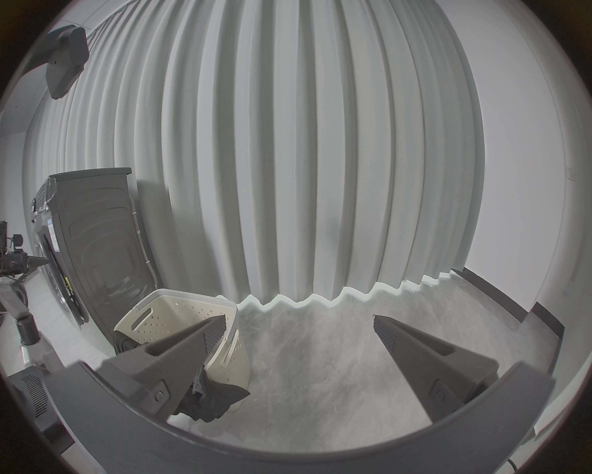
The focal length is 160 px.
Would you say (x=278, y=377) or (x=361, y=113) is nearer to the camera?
(x=278, y=377)

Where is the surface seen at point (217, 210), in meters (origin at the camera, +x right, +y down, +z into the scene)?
(-0.365, -0.123, 0.694)

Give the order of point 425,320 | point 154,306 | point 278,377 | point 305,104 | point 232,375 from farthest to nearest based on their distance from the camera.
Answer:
point 425,320 → point 305,104 → point 278,377 → point 154,306 → point 232,375

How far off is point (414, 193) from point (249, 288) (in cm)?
109.7

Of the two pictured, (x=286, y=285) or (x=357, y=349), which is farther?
(x=286, y=285)

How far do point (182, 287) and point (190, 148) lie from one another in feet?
2.674

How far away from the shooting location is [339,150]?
2.144 ft

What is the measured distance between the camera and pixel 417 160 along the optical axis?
2.235ft

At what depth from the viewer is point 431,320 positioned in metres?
0.677

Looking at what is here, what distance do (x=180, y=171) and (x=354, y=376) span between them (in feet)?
3.887

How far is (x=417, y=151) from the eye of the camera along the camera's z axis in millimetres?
666

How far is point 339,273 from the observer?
0.867m

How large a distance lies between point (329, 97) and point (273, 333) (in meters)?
1.158

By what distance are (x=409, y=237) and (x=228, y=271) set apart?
1036mm

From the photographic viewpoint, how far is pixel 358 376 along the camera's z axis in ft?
1.589

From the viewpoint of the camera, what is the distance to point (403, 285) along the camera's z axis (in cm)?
100.0

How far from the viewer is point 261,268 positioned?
80.6 cm

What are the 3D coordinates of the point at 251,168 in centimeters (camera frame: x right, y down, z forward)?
(-19.0, -29.3, 64.6)

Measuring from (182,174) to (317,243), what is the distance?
770 mm

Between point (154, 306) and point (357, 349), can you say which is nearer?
point (154, 306)

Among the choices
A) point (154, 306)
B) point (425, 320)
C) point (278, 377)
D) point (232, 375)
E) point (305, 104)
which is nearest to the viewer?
point (232, 375)

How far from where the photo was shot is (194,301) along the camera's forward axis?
0.478m

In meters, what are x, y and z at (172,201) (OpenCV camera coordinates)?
(-0.601, -0.172, 0.657)
